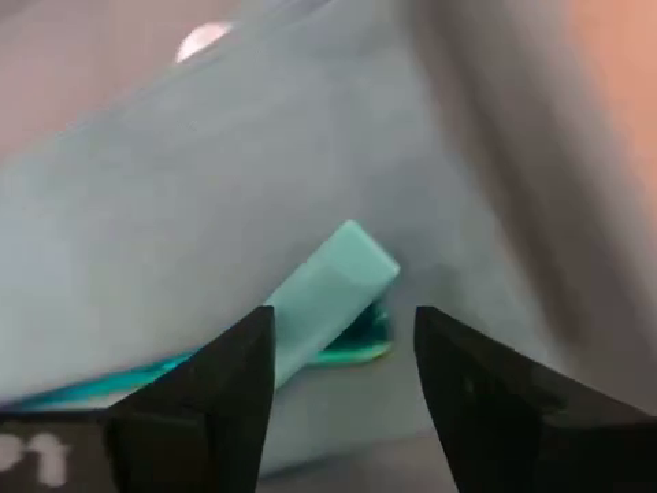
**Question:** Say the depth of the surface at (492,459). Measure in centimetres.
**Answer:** Roughly 7.4 centimetres from the viewpoint.

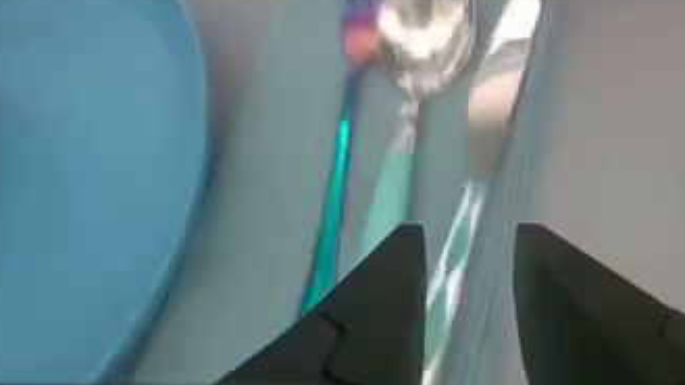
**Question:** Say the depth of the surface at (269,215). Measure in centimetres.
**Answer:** Roughly 25.0 centimetres from the viewpoint.

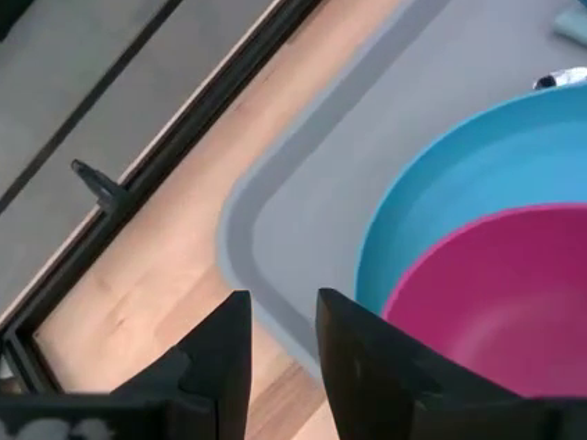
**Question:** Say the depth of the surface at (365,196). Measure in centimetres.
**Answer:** Roughly 32.8 centimetres from the viewpoint.

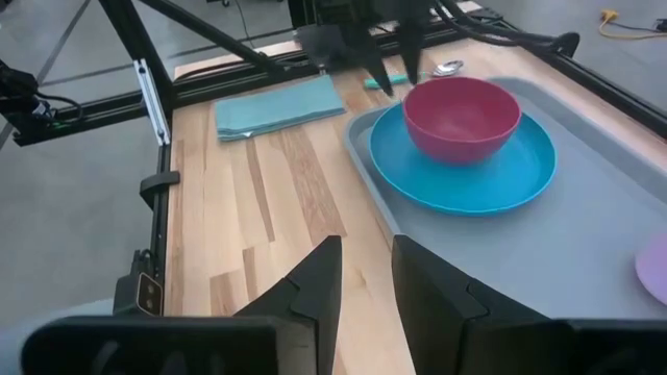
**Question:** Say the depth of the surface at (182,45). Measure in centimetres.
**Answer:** Roughly 293.8 centimetres from the viewpoint.

